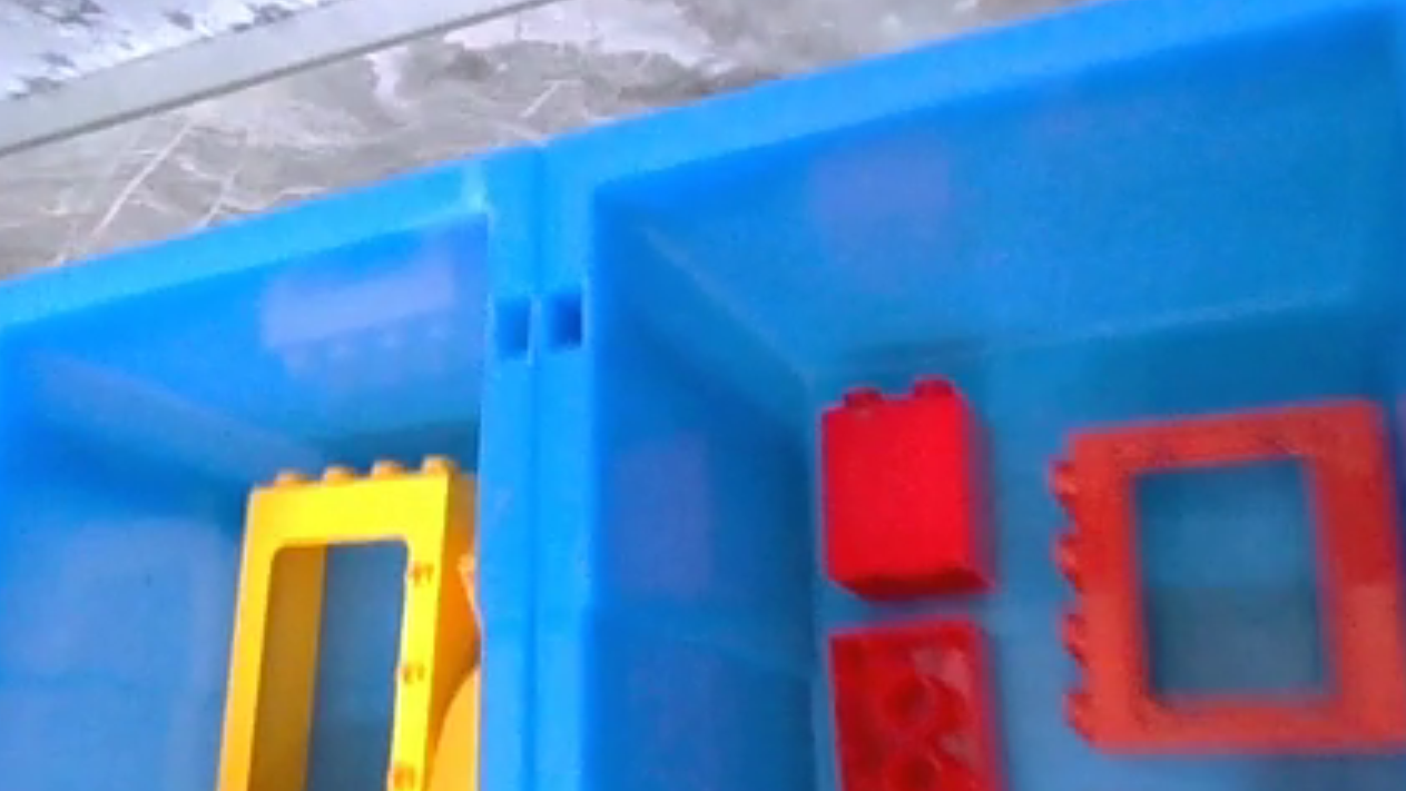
Looking at the red lego brick located at x=906, y=532, how wide is it? Round it. Don't use digits.
Answer:
three centimetres
Looking at this photo, what's the depth of the red lego brick located at x=906, y=532? Round it. Don't use digits.
Answer:
twenty-eight centimetres
